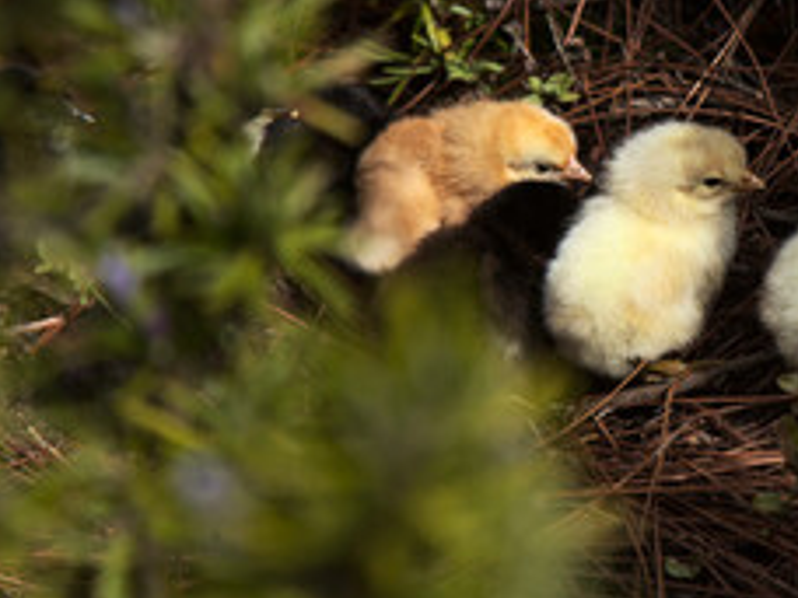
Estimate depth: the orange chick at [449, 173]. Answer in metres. 0.632 metres
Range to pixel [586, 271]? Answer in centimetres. 59.0 centimetres
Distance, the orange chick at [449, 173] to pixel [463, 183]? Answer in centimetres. 0.5 centimetres
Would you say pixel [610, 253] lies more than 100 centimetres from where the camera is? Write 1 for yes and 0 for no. 0
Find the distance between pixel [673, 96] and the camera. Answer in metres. 0.669 metres
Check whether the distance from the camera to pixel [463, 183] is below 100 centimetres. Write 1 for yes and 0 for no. 1
